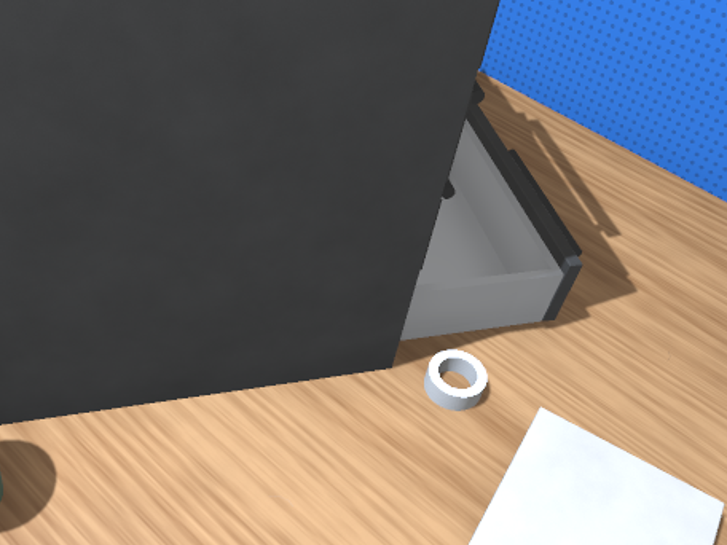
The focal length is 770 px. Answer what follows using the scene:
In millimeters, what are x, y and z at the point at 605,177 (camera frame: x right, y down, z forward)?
(266, -104, 880)

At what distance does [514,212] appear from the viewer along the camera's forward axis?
2.315 ft

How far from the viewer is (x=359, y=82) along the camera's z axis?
17.00 inches

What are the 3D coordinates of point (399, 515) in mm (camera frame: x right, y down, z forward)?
(26, 176, 553)

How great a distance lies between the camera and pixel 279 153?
0.451m

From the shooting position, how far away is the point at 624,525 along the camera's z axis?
1.807ft

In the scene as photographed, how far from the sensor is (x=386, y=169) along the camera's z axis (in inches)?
19.07

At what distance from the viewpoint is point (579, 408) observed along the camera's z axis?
0.647 meters

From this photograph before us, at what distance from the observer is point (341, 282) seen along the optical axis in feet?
1.803

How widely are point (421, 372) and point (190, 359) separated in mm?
198

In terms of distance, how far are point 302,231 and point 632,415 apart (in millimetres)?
334

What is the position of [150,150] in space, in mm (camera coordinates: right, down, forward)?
(-117, -67, 422)

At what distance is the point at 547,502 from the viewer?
0.554 meters

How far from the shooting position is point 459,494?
57.3cm
